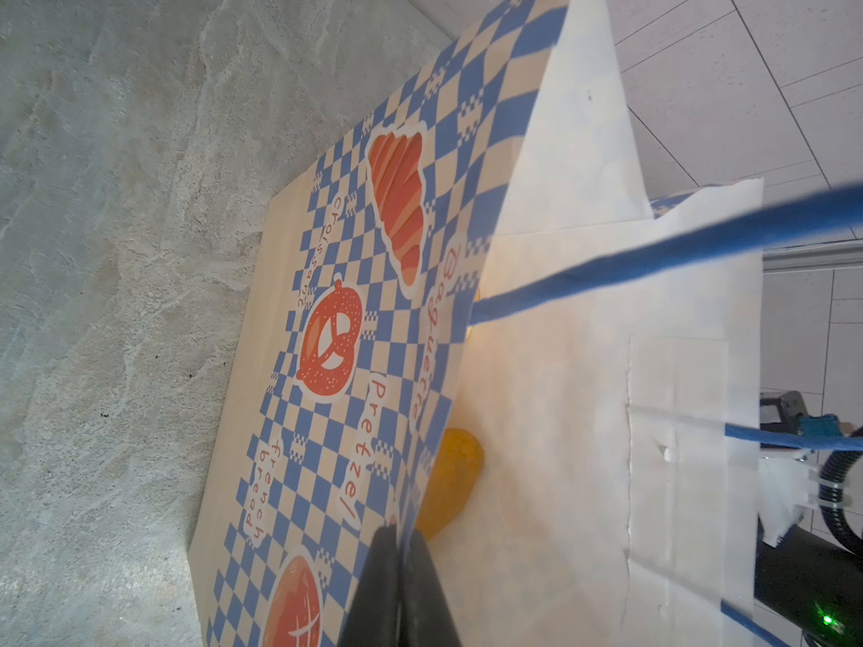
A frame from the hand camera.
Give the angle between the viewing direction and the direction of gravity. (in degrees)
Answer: Around 36 degrees
